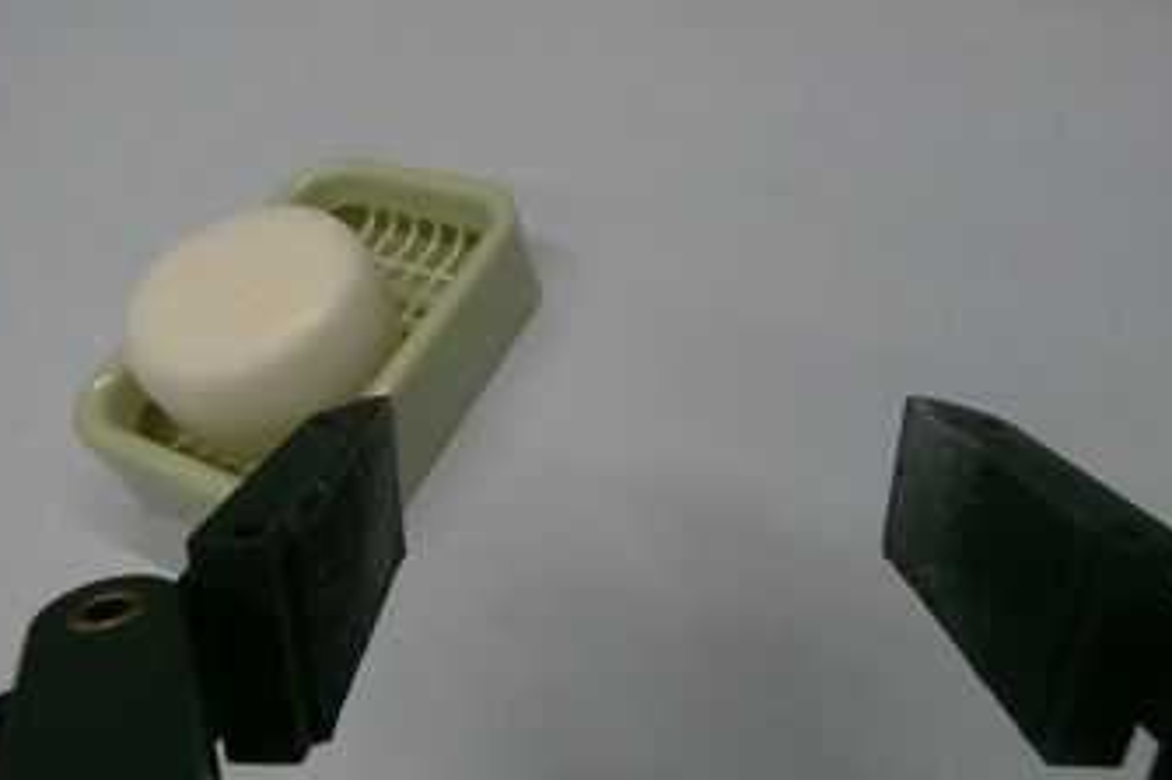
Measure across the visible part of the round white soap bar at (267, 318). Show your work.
Actual size ≈ 6.1 cm
Endpoints: (151, 394), (367, 253)
Size in pixels = √((367 - 151)² + (394 - 253)²) = 258 px
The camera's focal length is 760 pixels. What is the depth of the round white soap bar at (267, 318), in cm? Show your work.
Distance = focal length × actual size / size in pixels = 760 × 6.1 / 258 = 18.0 cm
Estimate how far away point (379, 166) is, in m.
0.24
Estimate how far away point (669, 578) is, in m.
0.18
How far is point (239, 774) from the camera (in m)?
0.17
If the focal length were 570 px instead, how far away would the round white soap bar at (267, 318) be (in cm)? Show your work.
Distance = focal length × actual size / size in pixels = 570 × 6.1 / 258 = 13.5 cm
